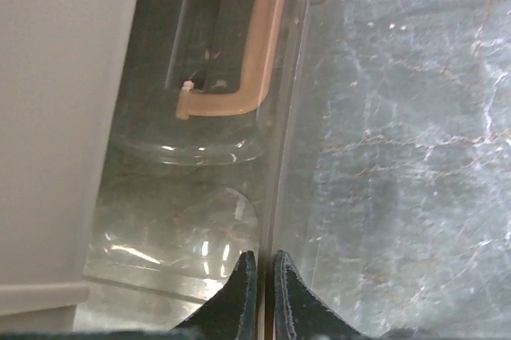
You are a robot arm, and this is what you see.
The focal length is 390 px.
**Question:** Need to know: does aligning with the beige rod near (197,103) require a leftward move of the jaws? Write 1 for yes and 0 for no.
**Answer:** 1

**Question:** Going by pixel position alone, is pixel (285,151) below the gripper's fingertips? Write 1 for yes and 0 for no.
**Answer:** 0.

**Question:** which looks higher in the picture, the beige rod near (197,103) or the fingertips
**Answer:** The beige rod near (197,103).

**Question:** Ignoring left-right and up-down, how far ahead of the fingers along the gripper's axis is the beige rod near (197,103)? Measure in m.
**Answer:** 0.146 m.

